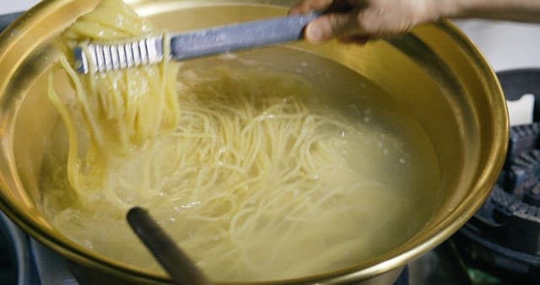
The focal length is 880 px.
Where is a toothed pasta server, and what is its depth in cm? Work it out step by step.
Pixel: (190, 44)
Endpoints: (75, 61), (316, 15)
Span in pixels = √((316 − 75)² + (61 − 15)²) = 245 px
True span ≈ 23.9 cm
Distance = focal length × true span / span in pixels = 880 × 23.9 / 245 = 85.8 cm
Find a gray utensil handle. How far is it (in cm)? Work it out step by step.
Pixel: (240, 35)
Endpoints: (172, 49), (317, 15)
Span in pixels = √((317 − 172)² + (49 − 15)²) = 149 px
True span ≈ 14.6 cm
Distance = focal length × true span / span in pixels = 880 × 14.6 / 149 = 86.2 cm
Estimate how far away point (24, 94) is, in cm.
93.7
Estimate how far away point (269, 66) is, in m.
1.13
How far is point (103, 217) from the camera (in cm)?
91.9
